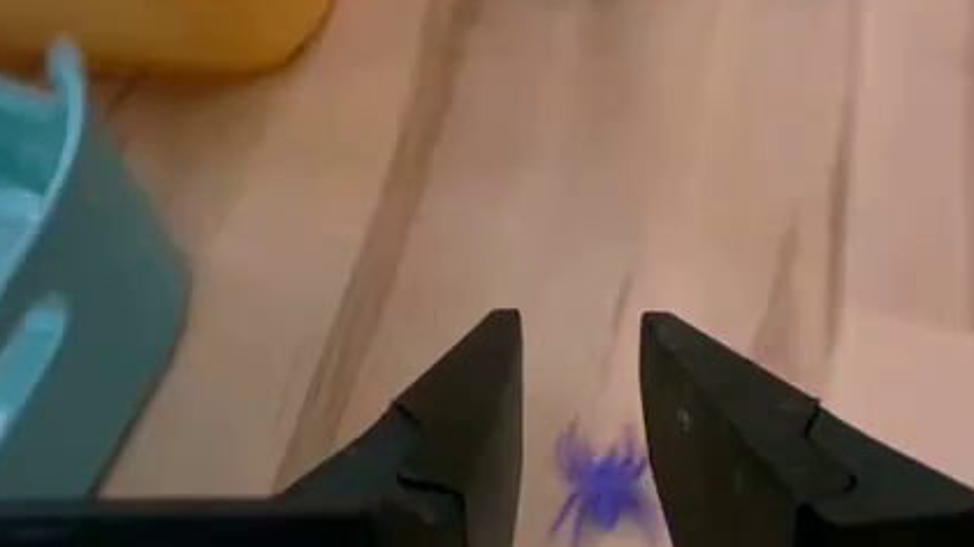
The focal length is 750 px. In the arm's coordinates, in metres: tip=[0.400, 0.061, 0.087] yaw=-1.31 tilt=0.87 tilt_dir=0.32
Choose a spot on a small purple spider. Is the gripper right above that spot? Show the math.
Small purple spider: pixel (608, 497)
Going straight down, the gripper lands at: (580, 467)
Offset right in the picture ≈ 0.006 m
Offset up in the picture ≈ -0.007 m
Picture right, in the arm's axes = (cos(yaw), sin(yaw)) = (cos(-1.31), sin(-1.31)) = (0.258, -0.966)
Picture up, in the arm's axes = (-sin(yaw), cos(yaw)) = (0.966, 0.258)
Move = offset right · picture right + offset up · picture up = 0.006 · (0.258, -0.966) + (-0.007) · (0.966, 0.258) = (-0.005, -0.008) m
New position = tip + move = (0.400, 0.061) + (-0.005, -0.008) = (0.395, 0.053) m
Length of the move = √((-0.005)² + (-0.008)²) = 0.009 m
Lined up (within 0.02 m)? 0.009 < 0.02, so yes
